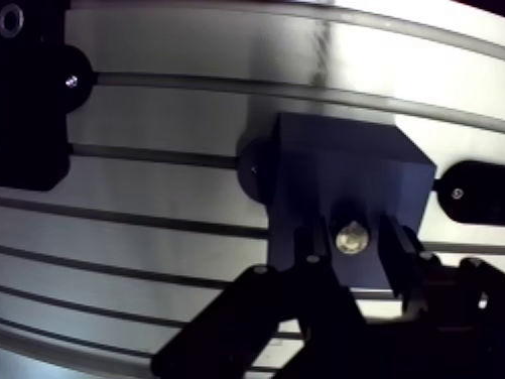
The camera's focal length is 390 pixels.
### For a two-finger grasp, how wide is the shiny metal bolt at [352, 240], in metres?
about 0.015 m

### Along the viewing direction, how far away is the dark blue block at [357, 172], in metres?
about 0.172 m

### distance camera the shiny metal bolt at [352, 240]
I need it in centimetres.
about 17.9 cm

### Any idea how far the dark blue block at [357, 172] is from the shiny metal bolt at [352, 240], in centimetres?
about 3.2 cm

